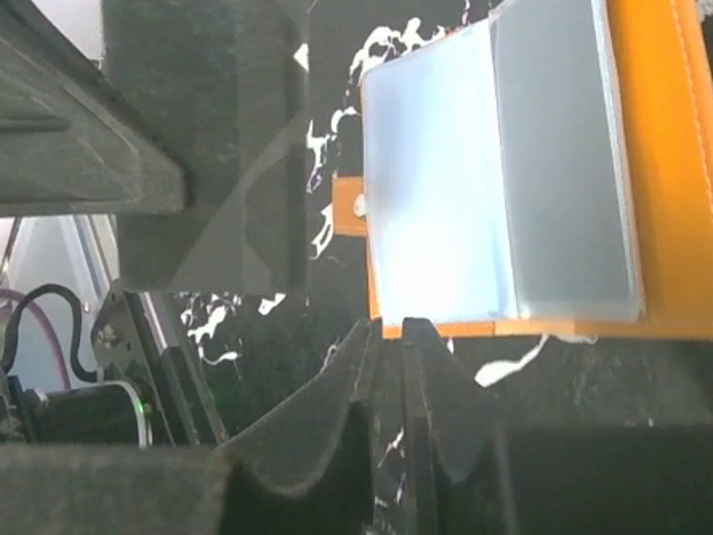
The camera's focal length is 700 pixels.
**Question:** The spot at (430, 348) is how far from the camera in millimeters? Answer in JSON.
**Answer:** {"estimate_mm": 120}

**Question:** i need the depth for the spot at (705, 199)
[millimeters] Answer in JSON.
**Answer:** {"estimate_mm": 134}

**Question:** At what distance from the camera does the spot at (173, 265) appear in millimeters? Answer in JSON.
**Answer:** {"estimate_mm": 196}

**Question:** How do the spot at (210, 367) and the spot at (21, 18) compare, which is closer to the camera? Answer in JSON.
**Answer:** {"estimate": "spot at (21, 18)"}

**Question:** The spot at (604, 181): more than 100 mm from the lens or not? Answer in JSON.
**Answer:** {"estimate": true}

